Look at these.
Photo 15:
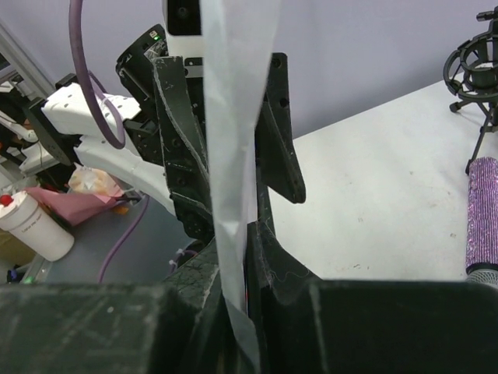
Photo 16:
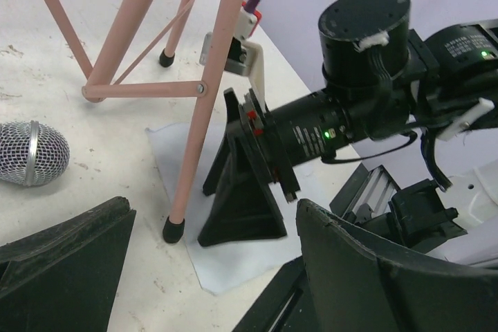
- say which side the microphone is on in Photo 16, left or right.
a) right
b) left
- b
